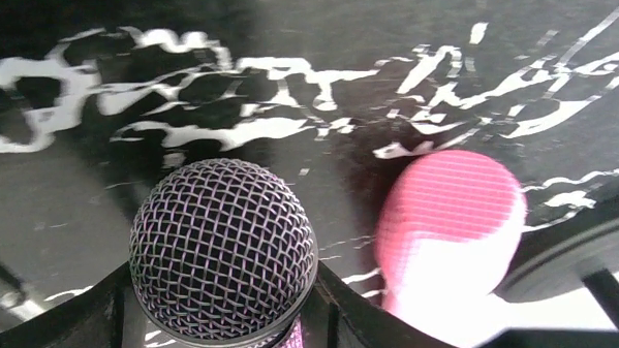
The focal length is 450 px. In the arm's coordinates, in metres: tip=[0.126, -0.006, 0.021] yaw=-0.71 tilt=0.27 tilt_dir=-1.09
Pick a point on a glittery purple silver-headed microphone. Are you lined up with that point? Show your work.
Glittery purple silver-headed microphone: at (223, 244)
Where the gripper would land: (224, 263)
Error right in the picture ≈ -0.003 m
Error up in the picture ≈ 0.041 m
Picture right, in the arm's axes = (cos(yaw), sin(yaw)) = (cos(-0.71), sin(-0.71)) = (0.758, -0.652)
Picture up, in the arm's axes = (-sin(yaw), cos(yaw)) = (0.652, 0.758)
Move = error right × picture right + error up × picture up = -0.003 × (0.758, -0.652) + 0.041 × (0.652, 0.758) = (0.024, 0.033) m
Goal = tip + move = (0.126, -0.006) + (0.024, 0.033) = (0.150, 0.027) m
Distance to move = √(0.024² + 0.033²) = 0.041 m
Lined up (within 0.02 m)? 0.041 ≥ 0.02, so no
